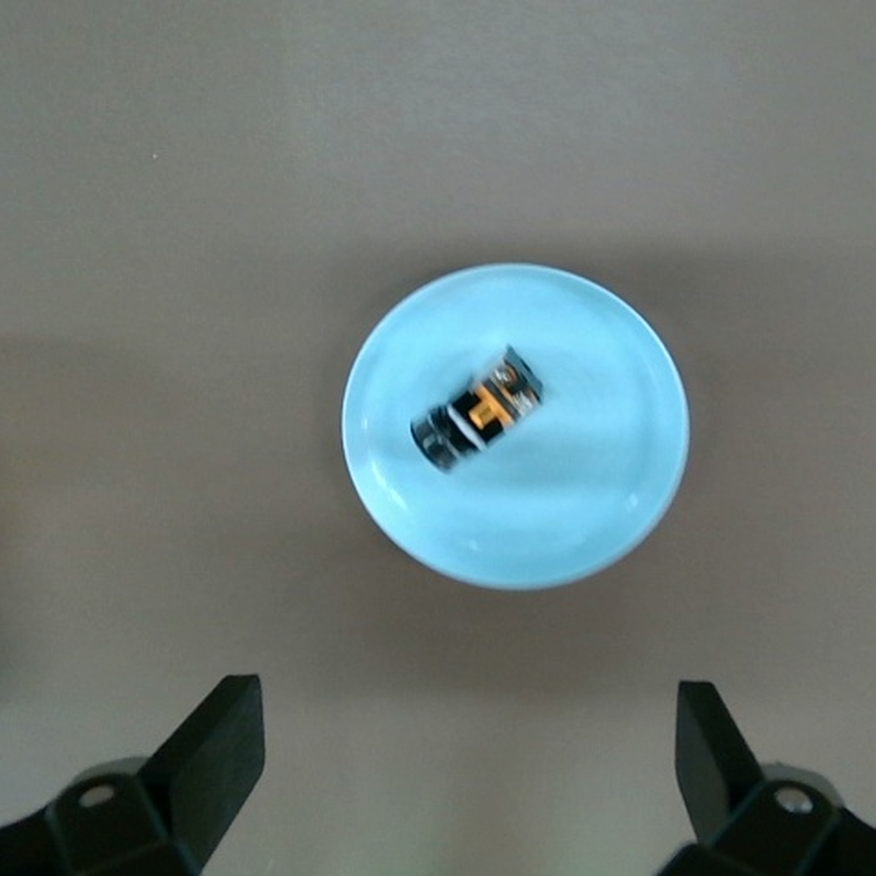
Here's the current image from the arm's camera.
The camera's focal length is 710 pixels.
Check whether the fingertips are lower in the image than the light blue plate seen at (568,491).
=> yes
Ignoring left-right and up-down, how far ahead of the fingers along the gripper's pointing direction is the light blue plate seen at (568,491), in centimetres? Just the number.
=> 24.0
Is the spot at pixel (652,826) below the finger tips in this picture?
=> yes
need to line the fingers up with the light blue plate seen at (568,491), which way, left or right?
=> right
